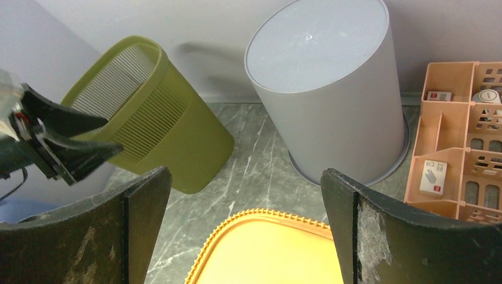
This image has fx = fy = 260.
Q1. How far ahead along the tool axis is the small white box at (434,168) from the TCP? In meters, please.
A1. 0.146

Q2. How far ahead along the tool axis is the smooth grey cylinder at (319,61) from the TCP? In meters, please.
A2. 0.193

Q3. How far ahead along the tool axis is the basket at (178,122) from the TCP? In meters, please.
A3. 0.266

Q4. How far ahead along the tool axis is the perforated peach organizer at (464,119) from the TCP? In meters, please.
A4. 0.196

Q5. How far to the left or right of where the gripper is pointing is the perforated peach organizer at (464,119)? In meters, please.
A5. 0.326 to the right

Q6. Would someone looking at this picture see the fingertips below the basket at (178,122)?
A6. yes

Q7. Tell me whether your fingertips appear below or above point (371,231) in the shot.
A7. above

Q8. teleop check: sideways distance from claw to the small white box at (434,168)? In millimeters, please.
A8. 289 to the right

